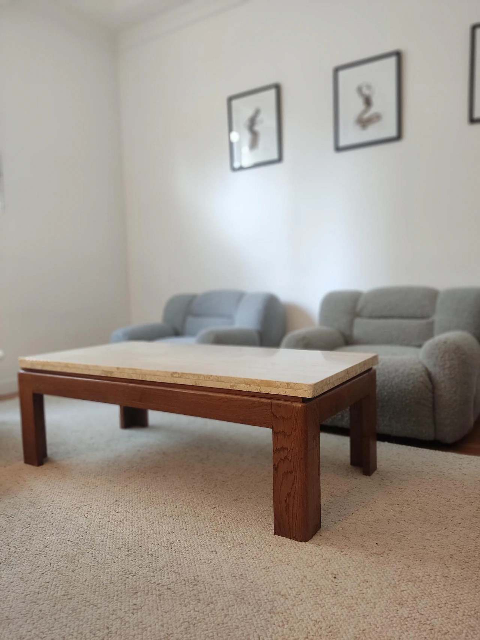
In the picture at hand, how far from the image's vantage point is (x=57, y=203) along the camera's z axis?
405cm

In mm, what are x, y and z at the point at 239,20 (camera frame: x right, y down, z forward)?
(-1, -2296, 3756)

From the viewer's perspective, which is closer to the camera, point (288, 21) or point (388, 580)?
point (388, 580)

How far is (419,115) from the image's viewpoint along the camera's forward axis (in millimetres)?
3045

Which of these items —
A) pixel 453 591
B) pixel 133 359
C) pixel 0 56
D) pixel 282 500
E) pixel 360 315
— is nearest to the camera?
pixel 453 591

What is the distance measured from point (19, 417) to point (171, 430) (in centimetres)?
103

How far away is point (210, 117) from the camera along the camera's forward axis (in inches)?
158

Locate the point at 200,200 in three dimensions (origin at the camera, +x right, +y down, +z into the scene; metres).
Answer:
(-0.34, -1.01, 4.16)

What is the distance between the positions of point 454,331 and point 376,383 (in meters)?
0.64

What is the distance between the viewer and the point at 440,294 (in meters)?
2.77

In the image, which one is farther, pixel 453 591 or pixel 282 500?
pixel 282 500

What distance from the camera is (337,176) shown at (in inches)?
134

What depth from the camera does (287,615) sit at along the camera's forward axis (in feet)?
3.56

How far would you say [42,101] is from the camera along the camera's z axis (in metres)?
3.94

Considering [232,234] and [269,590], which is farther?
[232,234]

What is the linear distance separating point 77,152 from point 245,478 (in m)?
3.44

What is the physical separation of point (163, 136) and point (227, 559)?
151 inches

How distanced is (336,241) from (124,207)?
7.34ft

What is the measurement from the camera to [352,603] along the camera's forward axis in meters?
1.12

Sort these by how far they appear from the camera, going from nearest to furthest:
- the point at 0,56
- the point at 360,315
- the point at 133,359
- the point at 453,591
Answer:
the point at 453,591 → the point at 133,359 → the point at 360,315 → the point at 0,56

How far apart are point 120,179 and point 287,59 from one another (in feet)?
6.32

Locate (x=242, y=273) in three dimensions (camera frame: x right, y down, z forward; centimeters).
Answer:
(2, -38, 395)

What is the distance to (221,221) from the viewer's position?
13.3ft
